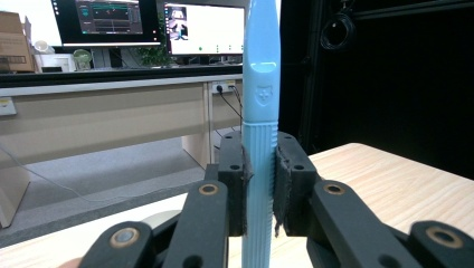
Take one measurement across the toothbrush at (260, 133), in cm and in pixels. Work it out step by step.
True size ≈ 1.3 cm
Opposite edges: (241, 133), (276, 134)
Apparent size = √((276 − 241)² + (134 − 133)²) = 35 px
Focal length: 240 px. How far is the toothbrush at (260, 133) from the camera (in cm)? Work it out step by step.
Depth = focal length × true size ÷ apparent size = 240 × 1.3 ÷ 35 = 8.9 cm
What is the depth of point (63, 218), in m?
1.363
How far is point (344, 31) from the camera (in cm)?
119.8
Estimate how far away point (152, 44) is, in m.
1.877
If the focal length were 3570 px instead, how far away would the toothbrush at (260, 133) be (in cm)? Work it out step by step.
Depth = focal length × true size ÷ apparent size = 3570 × 1.3 ÷ 35 = 132.6 cm
